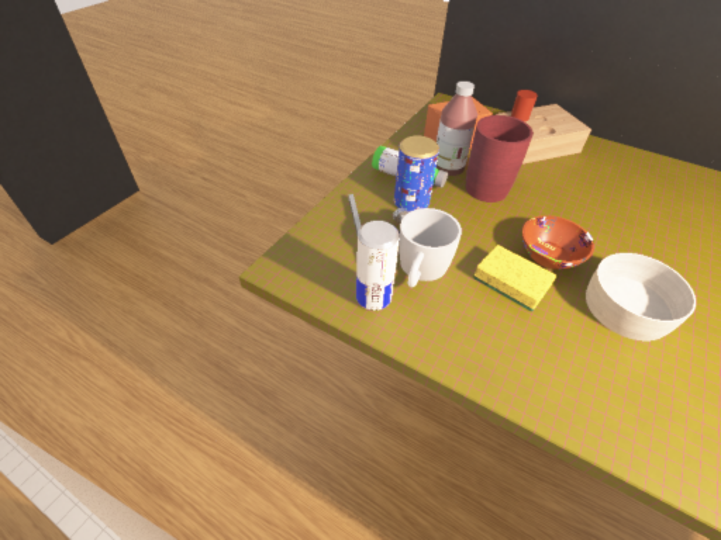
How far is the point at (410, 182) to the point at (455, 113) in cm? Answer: 17
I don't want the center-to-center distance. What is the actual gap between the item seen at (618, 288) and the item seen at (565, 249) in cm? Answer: 2
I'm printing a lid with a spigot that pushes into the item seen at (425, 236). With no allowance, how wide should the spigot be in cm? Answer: 8
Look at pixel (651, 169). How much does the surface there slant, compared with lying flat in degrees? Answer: 0
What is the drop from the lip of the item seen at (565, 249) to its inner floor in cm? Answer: 4
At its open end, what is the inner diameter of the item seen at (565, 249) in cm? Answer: 10
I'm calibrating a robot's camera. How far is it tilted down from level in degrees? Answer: 48
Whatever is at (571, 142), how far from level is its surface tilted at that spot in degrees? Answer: 90
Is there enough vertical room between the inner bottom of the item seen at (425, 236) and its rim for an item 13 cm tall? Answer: no
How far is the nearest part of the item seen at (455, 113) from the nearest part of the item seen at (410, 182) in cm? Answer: 8
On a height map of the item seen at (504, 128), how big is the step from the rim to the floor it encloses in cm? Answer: 12
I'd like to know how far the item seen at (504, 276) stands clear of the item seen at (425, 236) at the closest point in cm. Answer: 4
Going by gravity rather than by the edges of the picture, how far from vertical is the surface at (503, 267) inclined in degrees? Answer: 90
